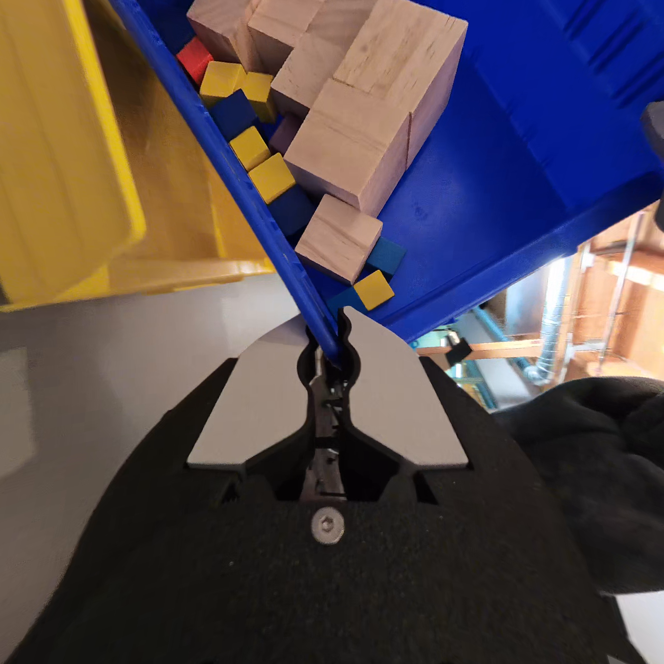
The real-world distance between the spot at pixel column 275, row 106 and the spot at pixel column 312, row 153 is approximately 0.068 m.
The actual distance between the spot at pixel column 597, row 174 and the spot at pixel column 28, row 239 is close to 0.283 m.
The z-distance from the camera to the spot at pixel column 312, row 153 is 0.149 m.
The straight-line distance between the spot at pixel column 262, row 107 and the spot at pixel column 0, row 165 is 0.140 m.
